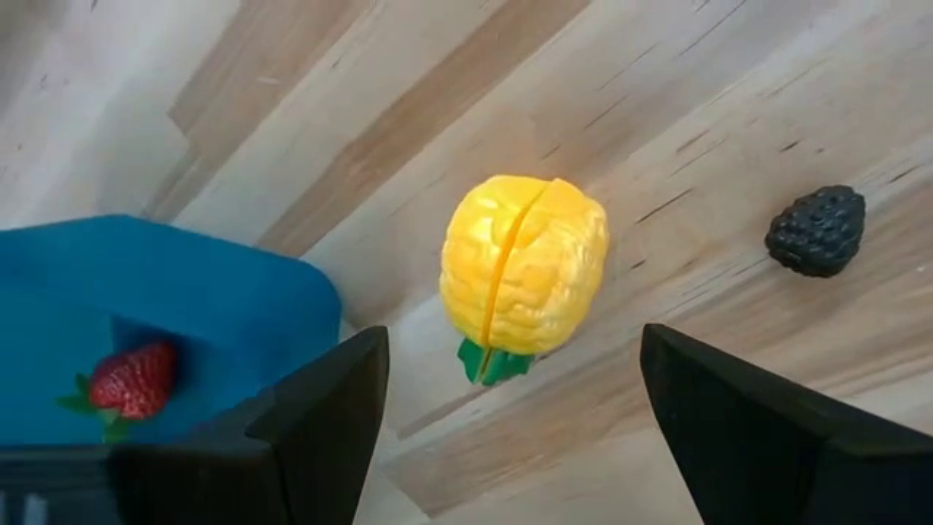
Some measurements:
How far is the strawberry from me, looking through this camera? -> 0.194 metres
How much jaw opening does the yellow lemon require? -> 0.045 metres
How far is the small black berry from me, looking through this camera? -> 0.133 metres
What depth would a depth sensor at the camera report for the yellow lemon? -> 0.123 metres
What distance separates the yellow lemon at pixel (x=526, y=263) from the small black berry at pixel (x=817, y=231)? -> 0.085 metres
